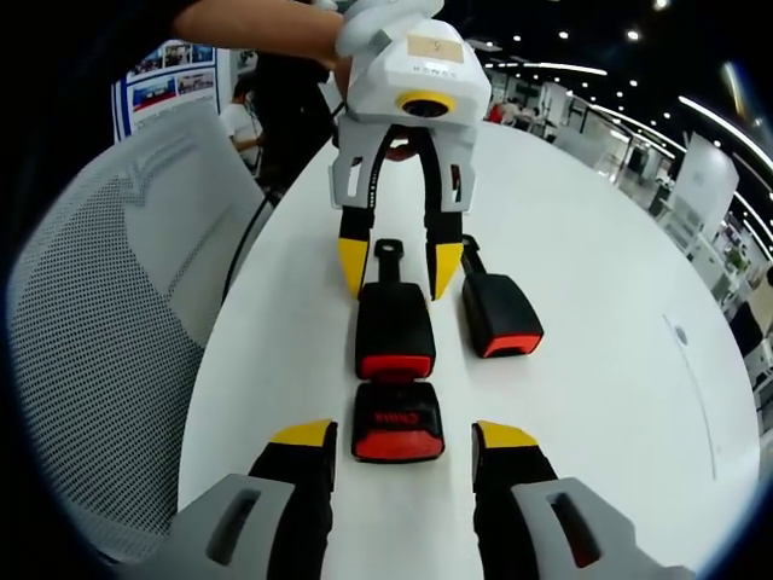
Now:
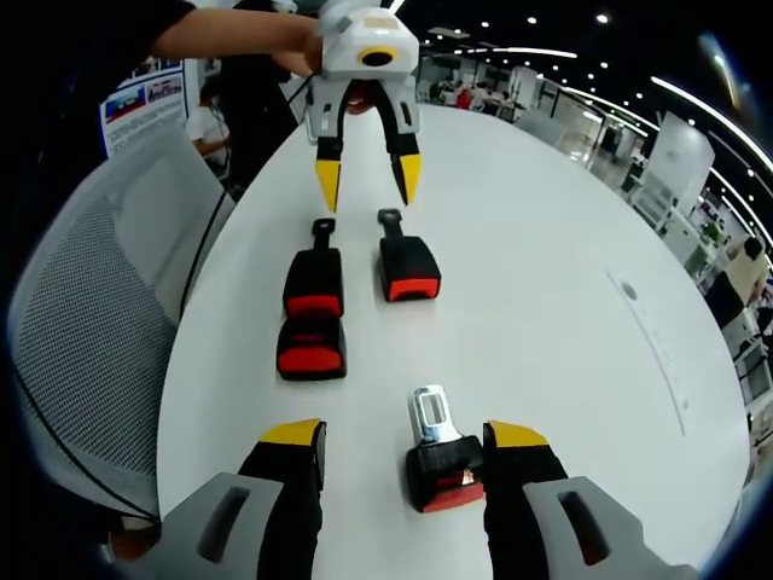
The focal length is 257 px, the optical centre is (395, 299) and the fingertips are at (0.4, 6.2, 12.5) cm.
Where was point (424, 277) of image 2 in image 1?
[528, 333]
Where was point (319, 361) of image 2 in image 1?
[413, 448]
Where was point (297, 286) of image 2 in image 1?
[371, 335]
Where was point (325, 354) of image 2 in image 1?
[421, 440]
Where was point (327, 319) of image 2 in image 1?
[413, 382]
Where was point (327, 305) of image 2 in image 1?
[416, 366]
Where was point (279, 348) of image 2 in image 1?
[356, 429]
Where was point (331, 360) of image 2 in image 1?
[429, 447]
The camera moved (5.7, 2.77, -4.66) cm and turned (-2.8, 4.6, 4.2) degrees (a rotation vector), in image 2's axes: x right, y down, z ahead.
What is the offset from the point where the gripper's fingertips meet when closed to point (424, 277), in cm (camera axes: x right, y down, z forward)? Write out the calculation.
Same point in image 1: (528, 333)
Lens distortion: too large to triangulate
Estimated depth ≈ 22.2 cm
Right of the camera = (x − centre x) × depth / focal length = (424 − 395) × 22.2 / 257 = 2.5 cm
Down from the camera = (y − centre y) × depth / focal length = (277 − 299) × 22.2 / 257 = -1.9 cm
From the fingertips = (right, down, depth) − fingertips = (2.5, -1.9, 22.2) − (0.4, 6.2, 12.5) = (2.1, -8.1, 9.7) cm
Would closing now pinch that exact spot? no
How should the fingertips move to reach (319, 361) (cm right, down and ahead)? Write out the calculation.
Same point in image 1: (413, 448)
Lens distortion: too large to triangulate
Estimated depth ≈ 16.7 cm
Right of the camera ≈ -5.2 cm
Down from the camera ≈ 4.3 cm
From the fingertips = (right, down, depth) − fingertips = (-5.2, 4.3, 16.7) − (0.4, 6.2, 12.5) = (-5.6, -1.9, 4.2) cm
Would closing now pinch that exact spot? no
